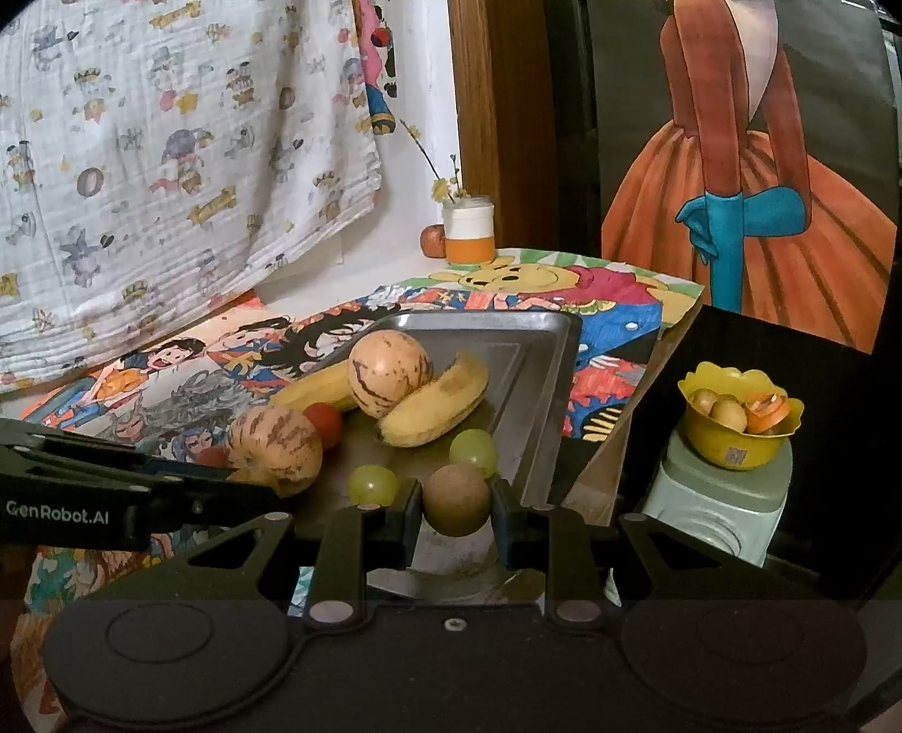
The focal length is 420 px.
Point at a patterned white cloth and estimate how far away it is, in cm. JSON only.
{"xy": [183, 146], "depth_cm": 36.4}
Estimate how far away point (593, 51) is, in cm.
58.5
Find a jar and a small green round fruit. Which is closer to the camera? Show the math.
Jar: pixel (468, 217), depth: about 59.5 cm
Small green round fruit: pixel (474, 446), depth: about 20.2 cm
Comparison: 20.2 < 59.5
Closer: small green round fruit
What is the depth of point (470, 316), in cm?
40.1
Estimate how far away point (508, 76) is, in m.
0.582
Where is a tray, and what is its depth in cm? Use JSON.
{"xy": [527, 349], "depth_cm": 34.2}
